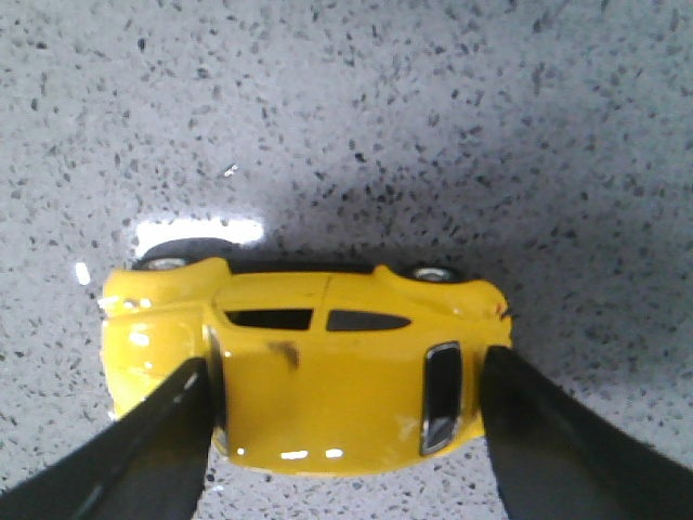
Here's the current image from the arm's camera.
<question>How far off are the gripper fingertips from the yellow beetle at (x=348, y=371) in centimetres?</question>
<answer>Approx. 1.1 centimeters</answer>
